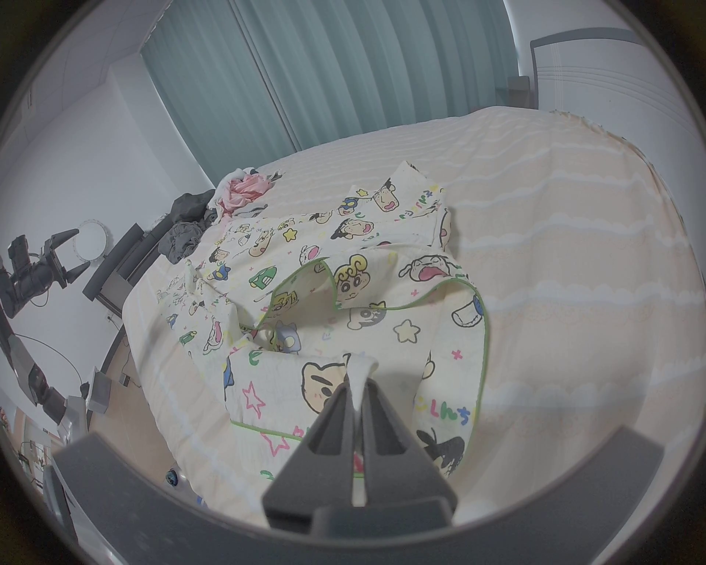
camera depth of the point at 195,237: 58.4 cm.
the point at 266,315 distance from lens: 16.4 cm.
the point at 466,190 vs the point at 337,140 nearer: The point at 466,190.
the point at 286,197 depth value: 50.7 cm.
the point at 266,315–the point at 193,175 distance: 298.2 cm.
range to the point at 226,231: 45.3 cm.
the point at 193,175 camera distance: 183.1 cm.
